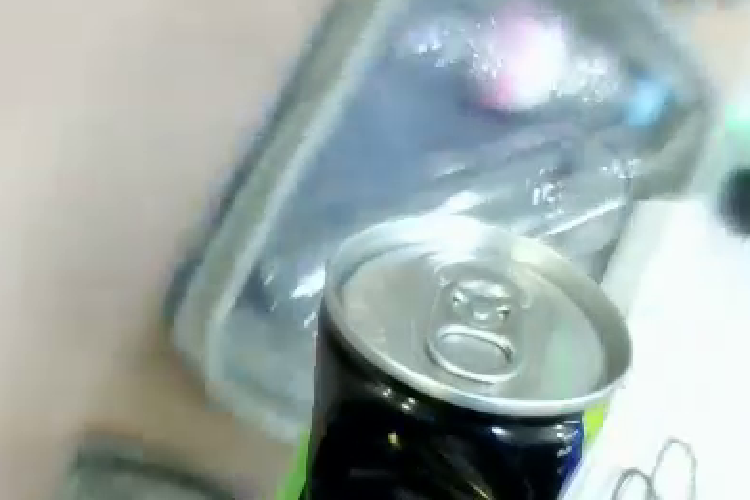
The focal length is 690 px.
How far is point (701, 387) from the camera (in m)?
0.70
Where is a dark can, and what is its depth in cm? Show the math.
Position in the image: (465, 351)
Endpoints: (309, 446), (567, 478)
Apparent span = sqrt((567 - 309)^2 + (478 - 446)^2) = 260 px
True span ≈ 4.1 cm
Depth = focal length * true span / apparent span = 690 * 4.1 / 260 = 10.9 cm
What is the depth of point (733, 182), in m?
0.66
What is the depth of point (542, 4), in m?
0.37
